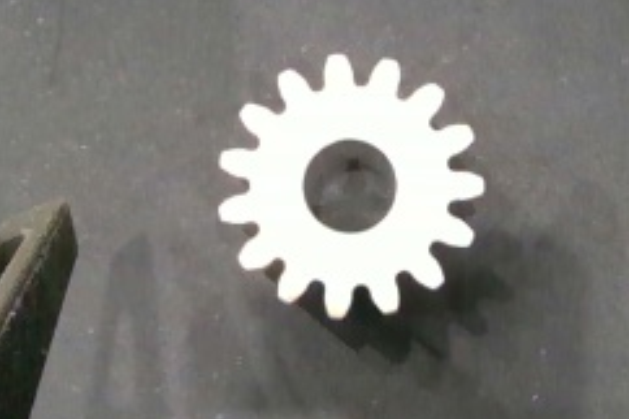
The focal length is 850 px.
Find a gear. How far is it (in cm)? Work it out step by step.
Pixel: (341, 113)
Edge pixels: (249, 183), (480, 194)
Size in the image = √((480 − 249)² + (194 − 183)²) = 231 px
Actual size ≈ 3.6 cm
Distance = focal length × actual size / size in the image = 850 × 3.6 / 231 = 13.2 cm
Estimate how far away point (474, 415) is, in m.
0.155
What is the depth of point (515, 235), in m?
0.156
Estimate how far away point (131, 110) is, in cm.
15.9
